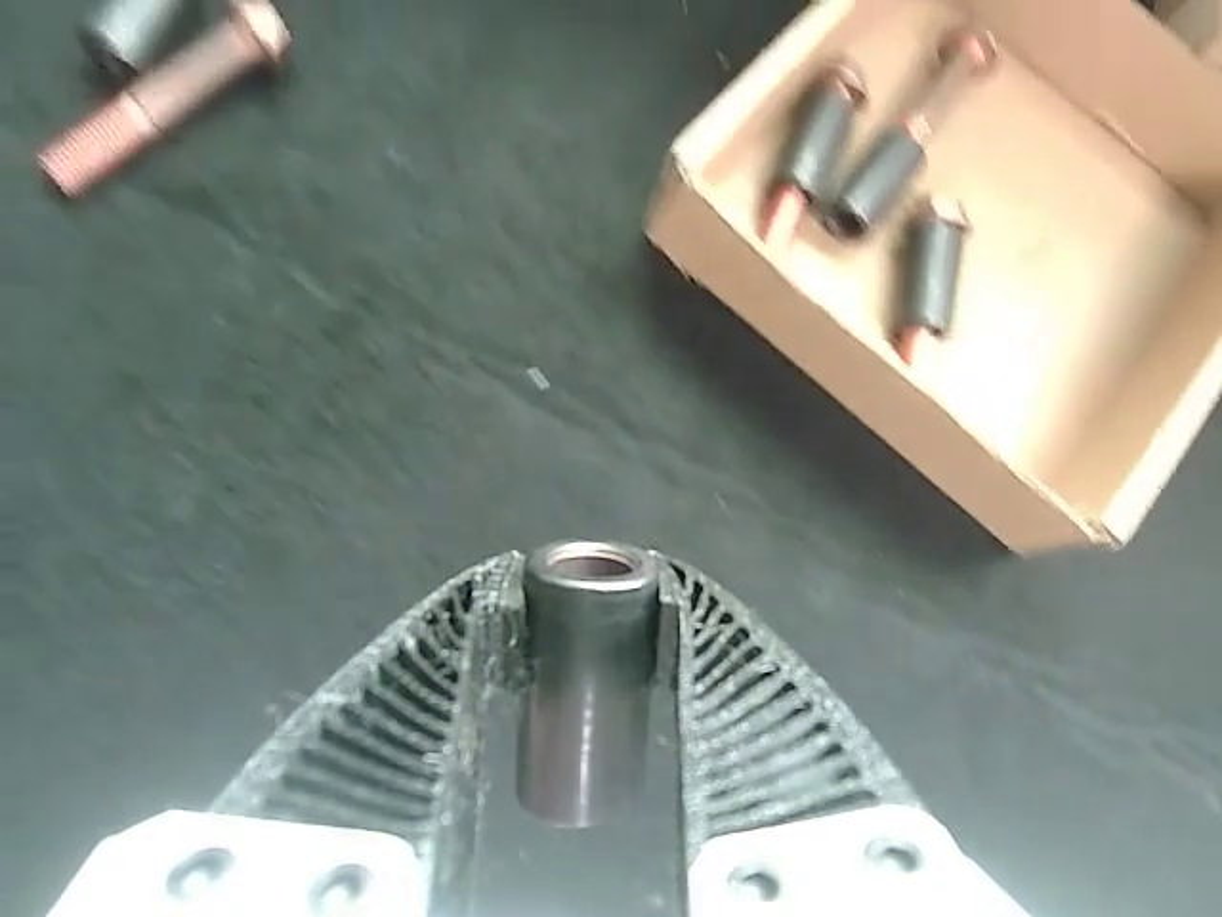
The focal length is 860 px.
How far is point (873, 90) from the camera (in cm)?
31.0
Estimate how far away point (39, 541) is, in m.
0.231
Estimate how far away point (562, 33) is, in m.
0.309
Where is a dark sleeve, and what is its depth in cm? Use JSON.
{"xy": [583, 709], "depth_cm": 12.1}
